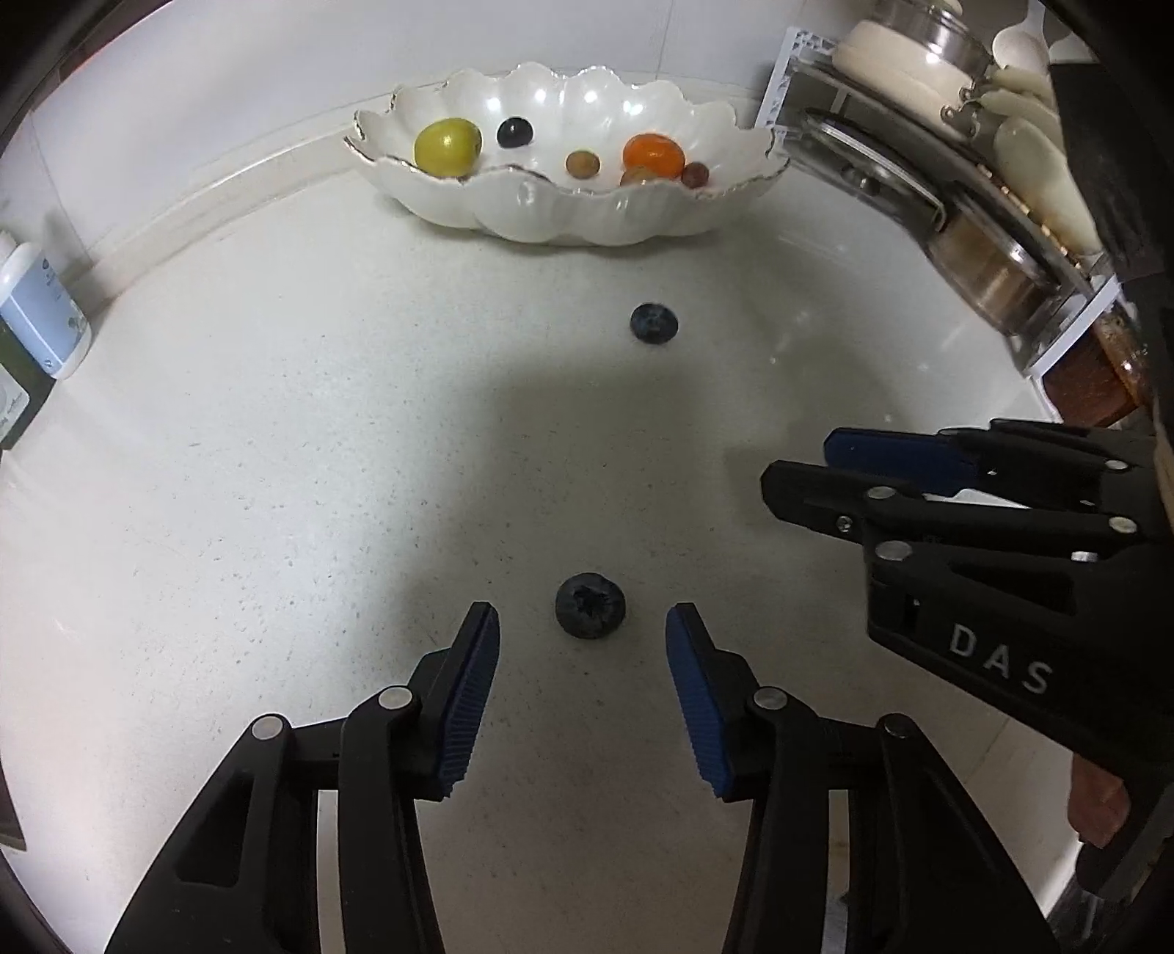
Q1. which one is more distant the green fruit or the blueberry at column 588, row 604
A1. the green fruit

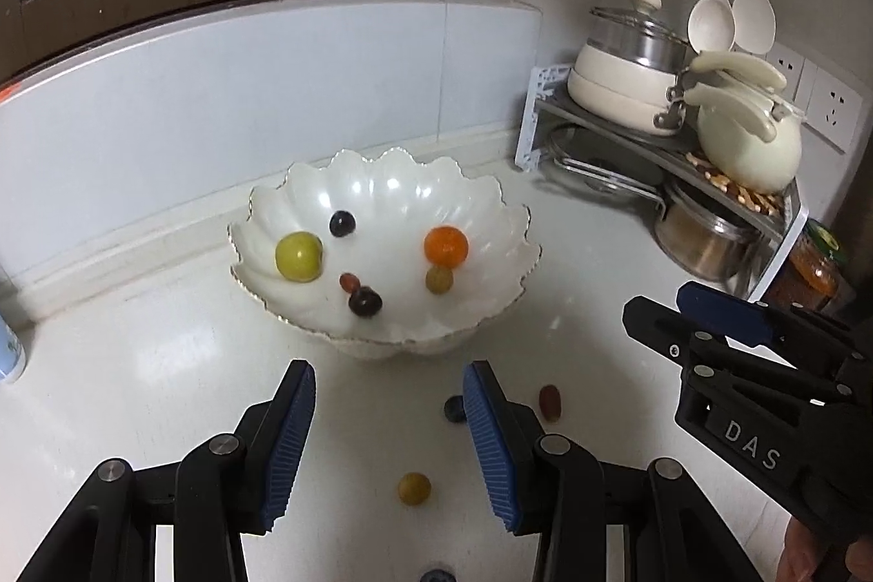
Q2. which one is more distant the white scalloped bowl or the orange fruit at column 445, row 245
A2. the white scalloped bowl

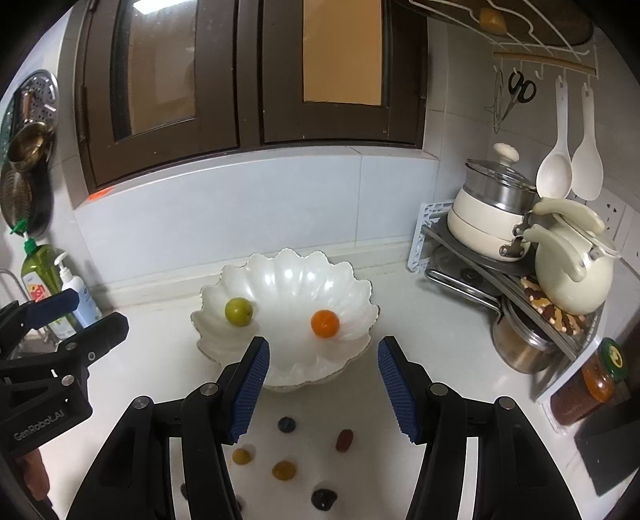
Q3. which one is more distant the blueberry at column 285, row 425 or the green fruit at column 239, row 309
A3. the green fruit

